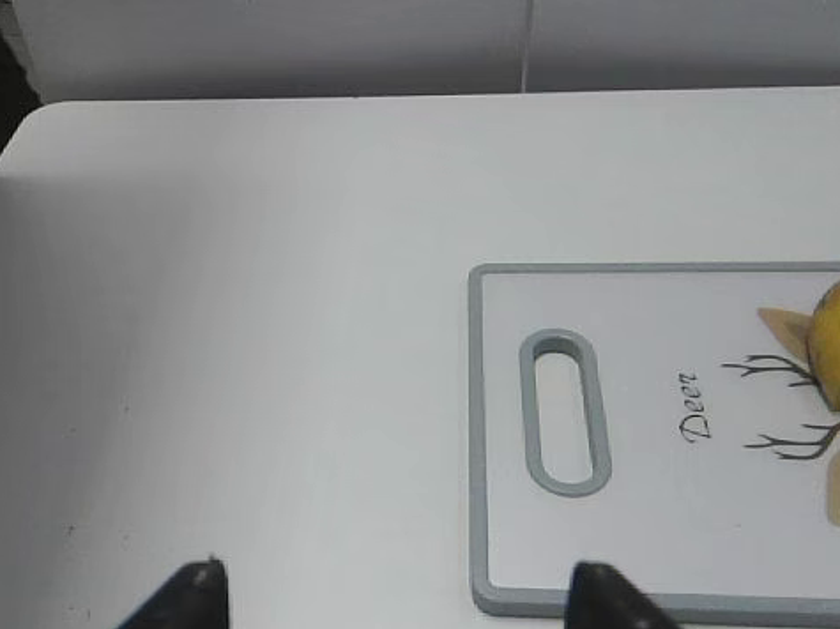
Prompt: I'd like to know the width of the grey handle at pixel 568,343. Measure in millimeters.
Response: roughly 41 millimeters

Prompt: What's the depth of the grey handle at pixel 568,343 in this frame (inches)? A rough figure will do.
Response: The camera is 19 inches from the grey handle at pixel 568,343.

